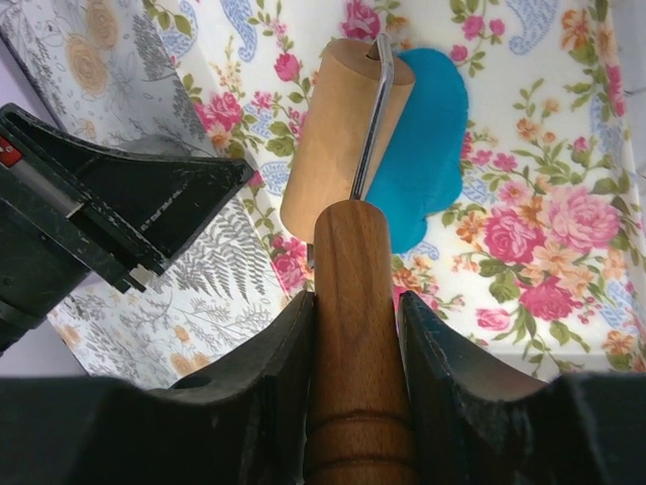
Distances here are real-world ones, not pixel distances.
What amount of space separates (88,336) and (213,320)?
0.277 metres

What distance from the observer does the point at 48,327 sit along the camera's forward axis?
71.3cm

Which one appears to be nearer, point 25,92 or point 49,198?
point 49,198

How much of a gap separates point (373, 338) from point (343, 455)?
0.032 m

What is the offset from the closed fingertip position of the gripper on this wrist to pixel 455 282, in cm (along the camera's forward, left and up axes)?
(9.7, -6.3, -0.3)

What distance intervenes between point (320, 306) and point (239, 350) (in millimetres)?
43

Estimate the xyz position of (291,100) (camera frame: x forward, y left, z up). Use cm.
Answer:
(24.7, 1.7, 7.9)

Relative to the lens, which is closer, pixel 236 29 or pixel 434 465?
pixel 434 465

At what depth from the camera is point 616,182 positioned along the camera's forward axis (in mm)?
177

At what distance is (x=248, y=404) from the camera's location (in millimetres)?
63

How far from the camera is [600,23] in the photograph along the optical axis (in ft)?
0.512

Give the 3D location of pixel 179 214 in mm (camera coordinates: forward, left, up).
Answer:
(251, 79, 15)

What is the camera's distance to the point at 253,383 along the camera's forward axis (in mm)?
72

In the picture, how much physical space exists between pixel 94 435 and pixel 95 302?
1.786 feet

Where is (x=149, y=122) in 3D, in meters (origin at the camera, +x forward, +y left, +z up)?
(0.321, 0.122, 0.085)

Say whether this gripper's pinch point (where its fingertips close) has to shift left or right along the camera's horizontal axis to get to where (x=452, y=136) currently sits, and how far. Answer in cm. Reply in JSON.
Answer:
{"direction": "right", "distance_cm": 4.9}

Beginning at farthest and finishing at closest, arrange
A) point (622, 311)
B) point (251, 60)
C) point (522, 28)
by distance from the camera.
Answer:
point (251, 60)
point (622, 311)
point (522, 28)

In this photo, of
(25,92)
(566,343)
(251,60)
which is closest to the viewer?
(566,343)

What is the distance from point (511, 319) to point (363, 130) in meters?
0.138

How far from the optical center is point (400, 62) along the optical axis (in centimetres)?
18.8

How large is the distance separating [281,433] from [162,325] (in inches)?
16.22

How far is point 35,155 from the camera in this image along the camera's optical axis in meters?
0.203

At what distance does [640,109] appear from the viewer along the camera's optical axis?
0.162 m

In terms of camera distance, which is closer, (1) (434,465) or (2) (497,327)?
(1) (434,465)

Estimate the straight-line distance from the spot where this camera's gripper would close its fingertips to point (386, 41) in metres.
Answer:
0.105

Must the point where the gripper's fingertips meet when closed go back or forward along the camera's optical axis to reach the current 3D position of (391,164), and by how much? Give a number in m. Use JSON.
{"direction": "forward", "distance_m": 0.080}

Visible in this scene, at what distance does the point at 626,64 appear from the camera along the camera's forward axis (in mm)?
158
